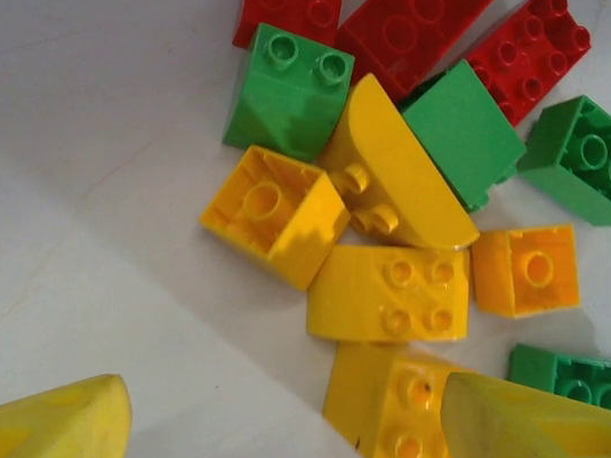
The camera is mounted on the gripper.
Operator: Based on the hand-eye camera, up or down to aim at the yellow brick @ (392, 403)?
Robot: Down.
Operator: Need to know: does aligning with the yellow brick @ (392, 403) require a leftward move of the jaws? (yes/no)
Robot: No.
